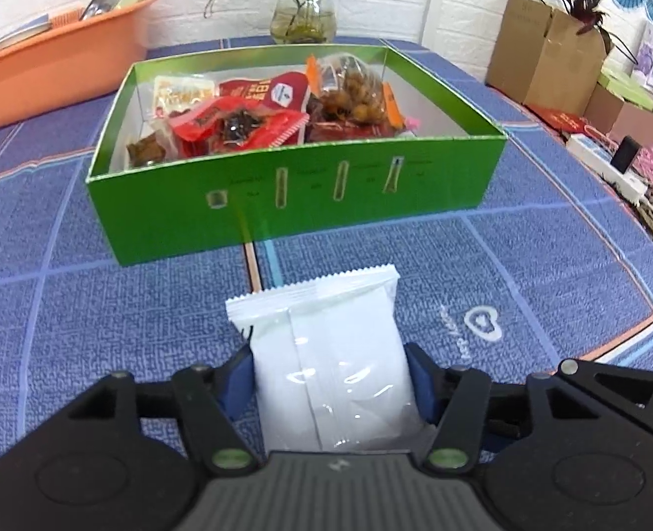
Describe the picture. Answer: A black gripper is at a white sealed packet on a blue tablecloth, with a green box of packaged snacks behind it.
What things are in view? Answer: There is a white packet, a green box of snacks, an orange bin, a glass container, cardboard boxes, a power strip, a blue tablecloth and a black gripper.
Between pixel (423, 504) and pixel (566, 167), how much farther out is the latter? Answer in cm. Answer in a sentence. Answer: The camera's distance to pixel (566, 167) is greater than its distance to pixel (423, 504) by 32.1 centimeters.
So how far away from us is the blue tablecloth near (83, 318) in this picture? Answer in cm. Tell me briefly. Answer: The depth at the blue tablecloth near (83, 318) is 18.9 centimeters.
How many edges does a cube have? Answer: A cube has 12 edges.
Work out how far pixel (294, 63) is from the camera's viewpoint. Answer in cm. Tell me briefly. Answer: The image puts pixel (294, 63) at a depth of 35.0 centimeters.
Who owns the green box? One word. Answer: Unknown
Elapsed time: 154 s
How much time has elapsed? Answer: 154 seconds have elapsed.
